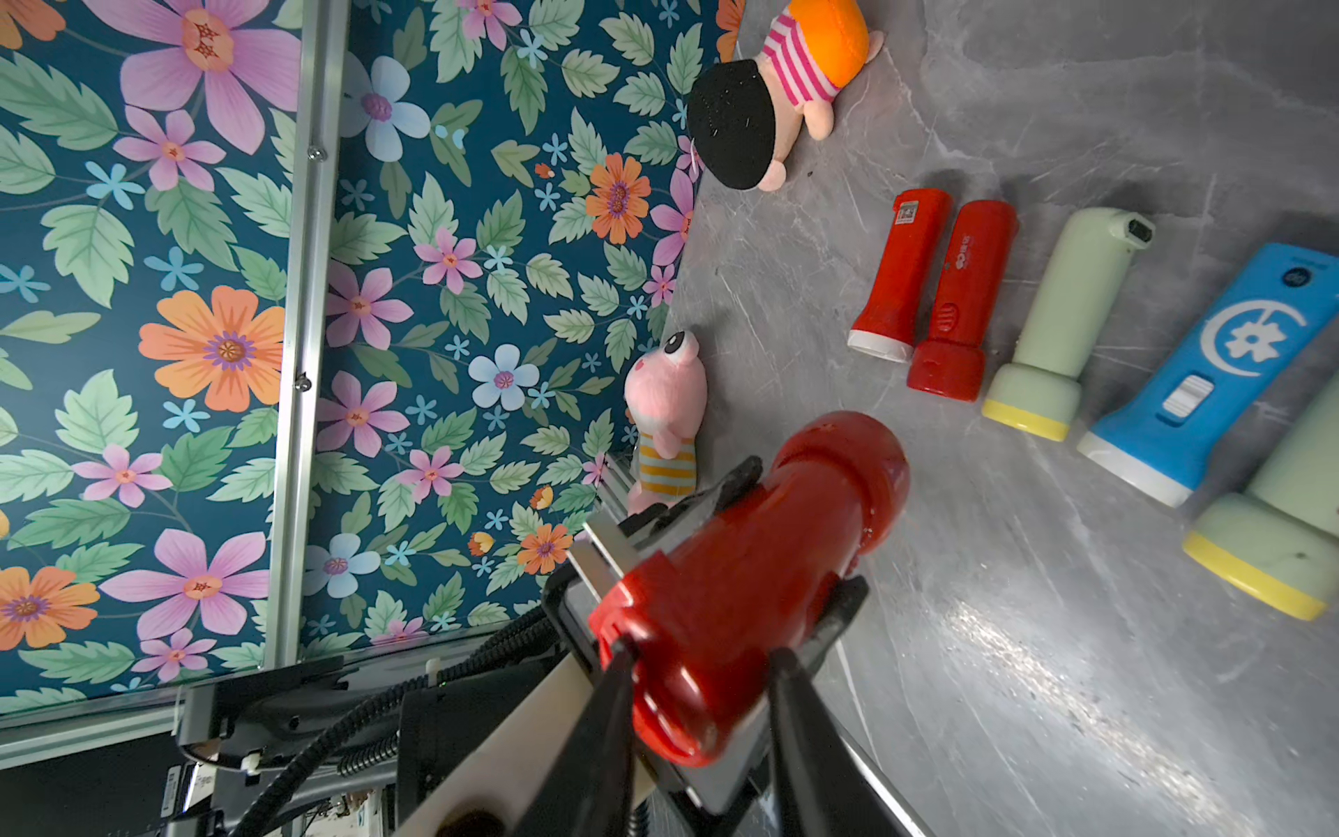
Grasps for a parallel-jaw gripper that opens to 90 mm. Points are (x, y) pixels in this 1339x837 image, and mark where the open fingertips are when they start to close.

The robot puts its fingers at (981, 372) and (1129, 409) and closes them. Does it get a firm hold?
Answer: No

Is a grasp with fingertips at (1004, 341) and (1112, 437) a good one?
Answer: Yes

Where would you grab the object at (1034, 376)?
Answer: [[1022, 321], [1130, 341]]

